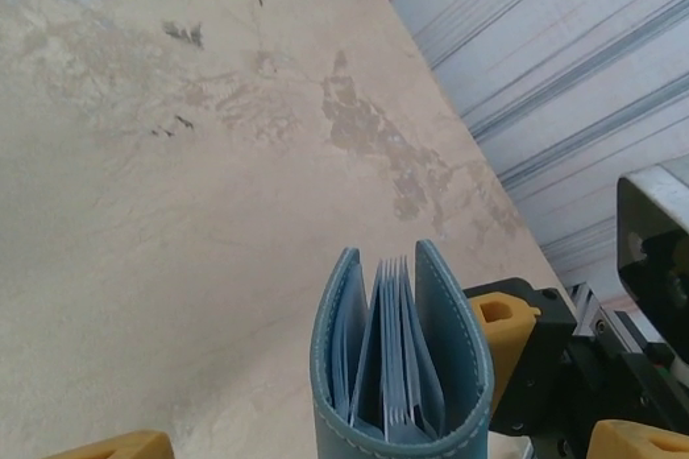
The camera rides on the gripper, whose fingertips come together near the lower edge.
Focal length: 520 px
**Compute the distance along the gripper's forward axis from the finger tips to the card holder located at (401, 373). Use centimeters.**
1.5 centimeters

